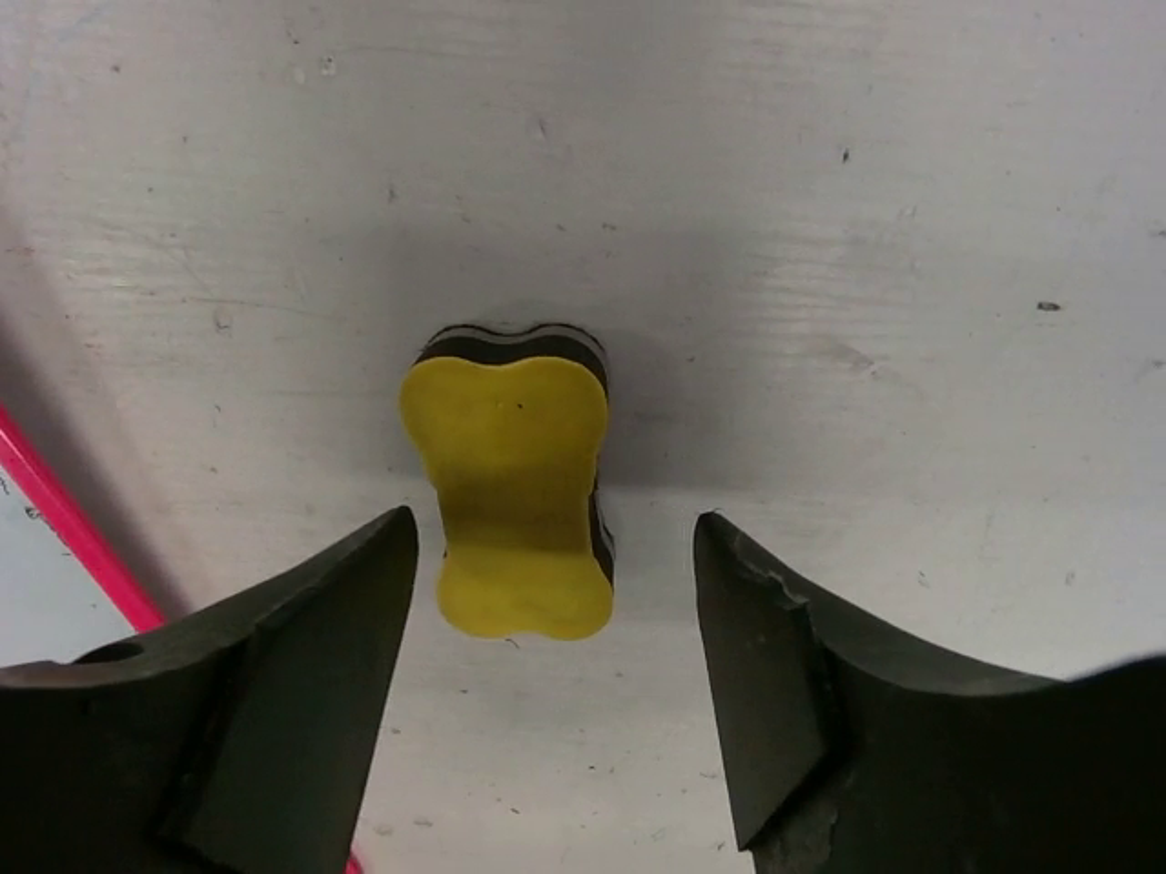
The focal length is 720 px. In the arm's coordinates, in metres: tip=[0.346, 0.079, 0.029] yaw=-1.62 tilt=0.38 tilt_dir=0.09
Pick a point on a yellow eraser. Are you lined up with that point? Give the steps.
Yellow eraser: pixel (503, 410)
Spot straight below the gripper: (553, 526)
Offset right in the image ≈ -0.009 m
Offset up in the image ≈ 0.027 m
Image right, in the arm's axes = (cos(yaw), sin(yaw)) = (cos(-1.62), sin(-1.62)) = (-0.049, -0.999)
Image up, in the arm's axes = (-sin(yaw), cos(yaw)) = (0.999, -0.049)
Move = offset right × image right + offset up × image up = -0.009 × (-0.049, -0.999) + 0.027 × (0.999, -0.049) = (0.027, 0.008) m
New position = tip + move = (0.346, 0.079) + (0.027, 0.008) = (0.373, 0.087) m
Length of the move = √(0.027² + 0.008²) = 0.028 m
Lined up (within 0.02 m)? 0.028 ≥ 0.02, so no
